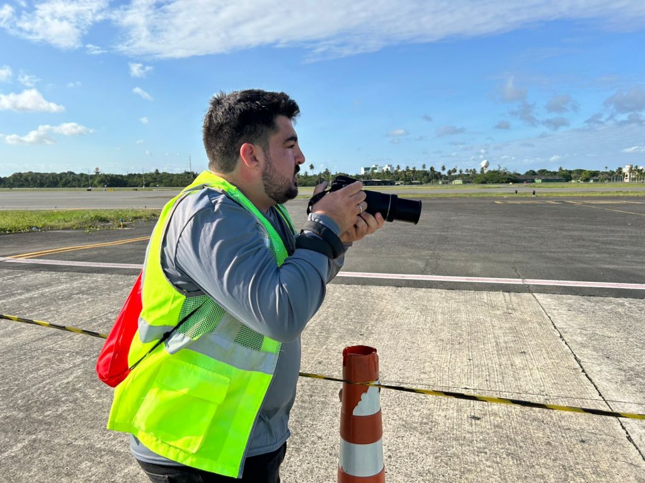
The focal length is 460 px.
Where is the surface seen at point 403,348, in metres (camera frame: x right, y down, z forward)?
(0.75, 0.99, 4.23)

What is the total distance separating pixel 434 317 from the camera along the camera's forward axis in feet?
16.8

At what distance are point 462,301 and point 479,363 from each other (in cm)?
187

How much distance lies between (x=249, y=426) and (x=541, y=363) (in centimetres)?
332

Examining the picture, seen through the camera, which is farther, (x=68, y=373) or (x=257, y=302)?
(x=68, y=373)

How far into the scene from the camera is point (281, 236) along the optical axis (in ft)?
5.34

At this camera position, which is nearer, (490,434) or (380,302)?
(490,434)

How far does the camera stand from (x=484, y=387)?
347 cm

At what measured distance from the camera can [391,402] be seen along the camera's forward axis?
10.9 ft

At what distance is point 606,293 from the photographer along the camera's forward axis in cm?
596

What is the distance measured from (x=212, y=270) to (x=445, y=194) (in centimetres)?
4458

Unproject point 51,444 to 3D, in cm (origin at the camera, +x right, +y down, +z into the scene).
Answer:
(-168, 127, 285)

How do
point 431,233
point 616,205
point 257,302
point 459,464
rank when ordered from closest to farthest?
point 257,302, point 459,464, point 431,233, point 616,205

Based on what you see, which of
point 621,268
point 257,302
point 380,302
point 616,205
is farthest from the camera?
point 616,205

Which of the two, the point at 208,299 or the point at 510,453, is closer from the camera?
the point at 208,299

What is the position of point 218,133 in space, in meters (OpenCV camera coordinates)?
(-0.33, -0.34, 1.46)

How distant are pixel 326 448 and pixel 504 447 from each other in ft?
3.51

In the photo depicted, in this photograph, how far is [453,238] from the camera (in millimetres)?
11250

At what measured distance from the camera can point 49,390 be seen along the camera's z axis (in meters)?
3.53

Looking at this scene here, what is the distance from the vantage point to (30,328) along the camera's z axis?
493cm

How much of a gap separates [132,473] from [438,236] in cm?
992

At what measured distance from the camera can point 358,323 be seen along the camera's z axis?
195 inches

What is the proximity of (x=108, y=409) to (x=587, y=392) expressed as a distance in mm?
3482
